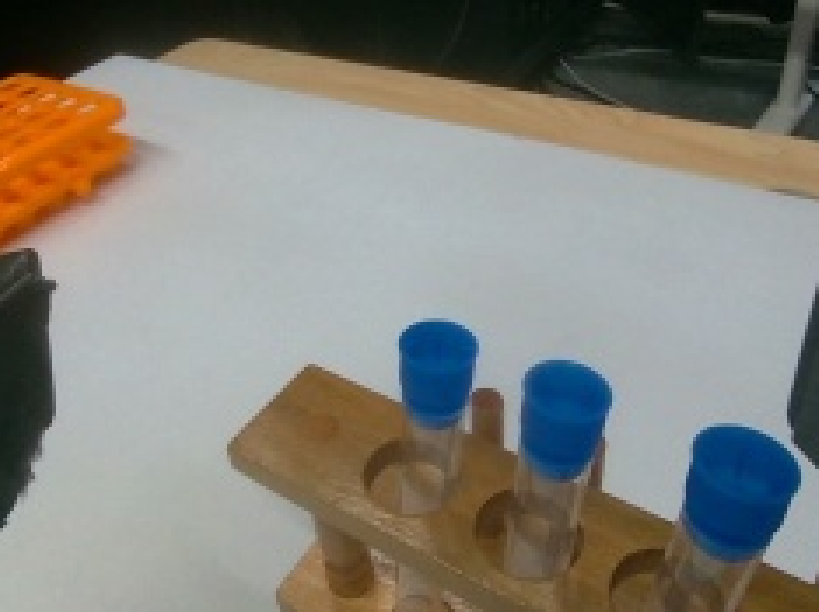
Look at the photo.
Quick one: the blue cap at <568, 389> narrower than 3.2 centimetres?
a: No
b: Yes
b: Yes
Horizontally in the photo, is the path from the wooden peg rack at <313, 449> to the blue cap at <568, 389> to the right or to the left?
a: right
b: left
a: right
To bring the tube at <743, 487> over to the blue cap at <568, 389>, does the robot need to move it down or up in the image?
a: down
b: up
b: up
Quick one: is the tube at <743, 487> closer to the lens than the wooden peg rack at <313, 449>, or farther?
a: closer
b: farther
a: closer
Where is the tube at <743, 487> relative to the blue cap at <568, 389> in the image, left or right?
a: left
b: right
b: right
